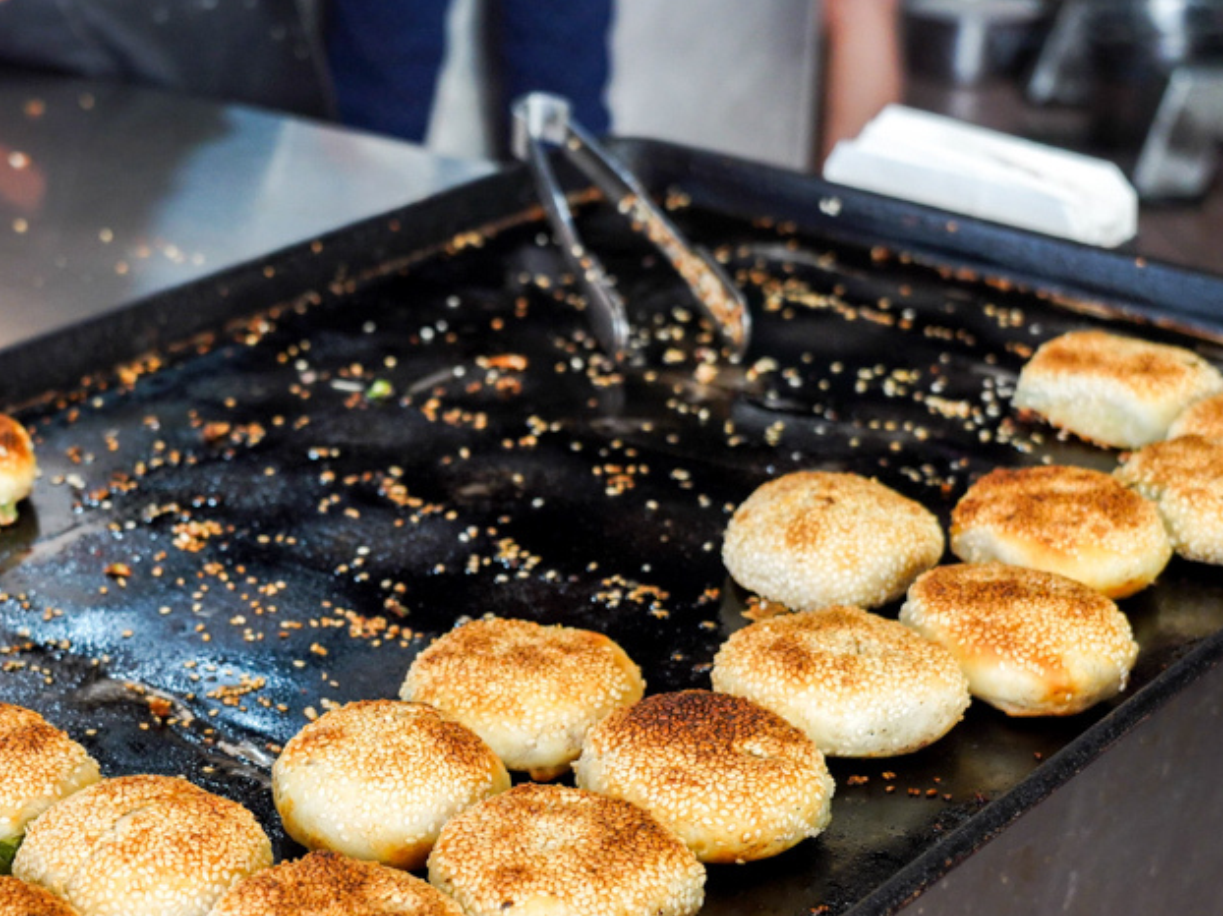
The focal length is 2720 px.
Who's farther from the camera here, the metal tong or point (1072, 854)?
A. the metal tong B. point (1072, 854)
A

is point (419, 286) further away than 0.7 m from cam
A. Yes B. No
A

For this image, determine the depth of point (799, 352).
A. 0.7 m B. 1.2 m
B

What's the distance between the metal tong seen at (634, 205) and point (1072, 854)?
A. 0.4 m B. 0.8 m
A

Find the depth of point (217, 221).
A. 1.3 m B. 4.5 m C. 2.4 m
A

Report the point-to-point distance between point (799, 352) and point (217, 221).
A. 0.3 m B. 0.6 m
A

